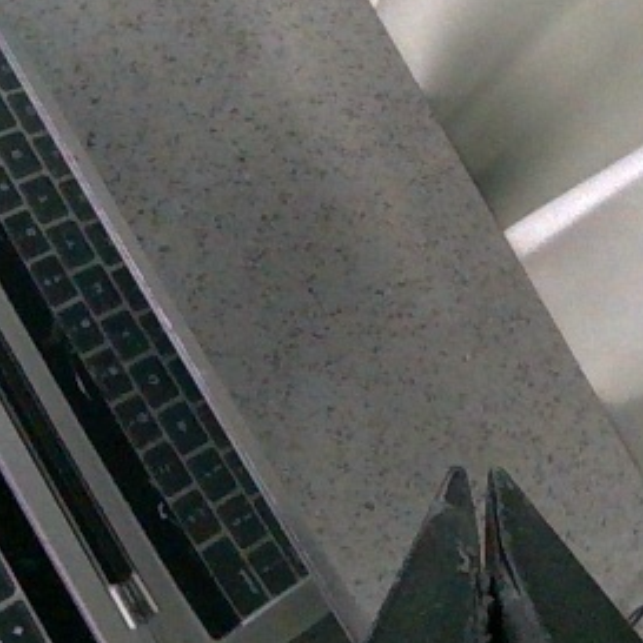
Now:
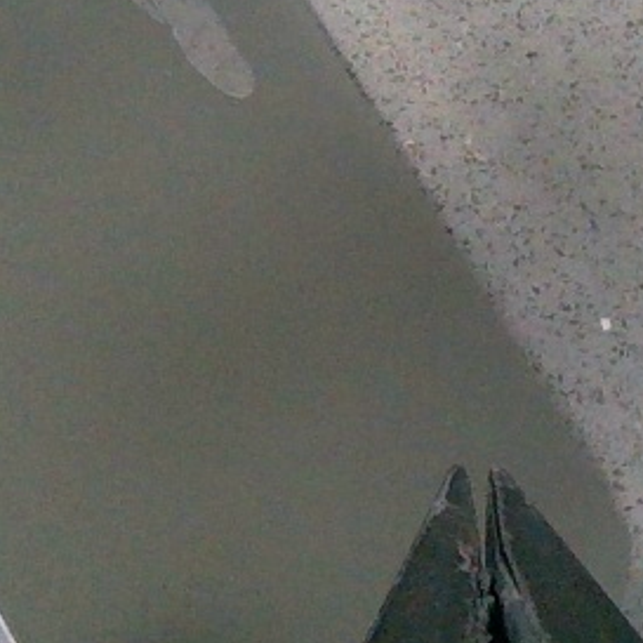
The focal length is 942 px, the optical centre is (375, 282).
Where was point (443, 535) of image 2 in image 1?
on the gripper
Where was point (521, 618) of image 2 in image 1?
on the gripper
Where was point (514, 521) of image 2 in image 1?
on the gripper
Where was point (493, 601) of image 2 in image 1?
on the gripper
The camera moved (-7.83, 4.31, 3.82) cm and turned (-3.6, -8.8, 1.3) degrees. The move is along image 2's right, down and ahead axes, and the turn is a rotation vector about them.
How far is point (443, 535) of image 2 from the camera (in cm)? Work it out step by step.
In image 1: it moves with the camera, so can't triangulate
Depth by eye ≈ 8.5 cm
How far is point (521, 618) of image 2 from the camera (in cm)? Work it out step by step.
In image 1: it moves with the camera, so can't triangulate
Depth by eye ≈ 7.7 cm
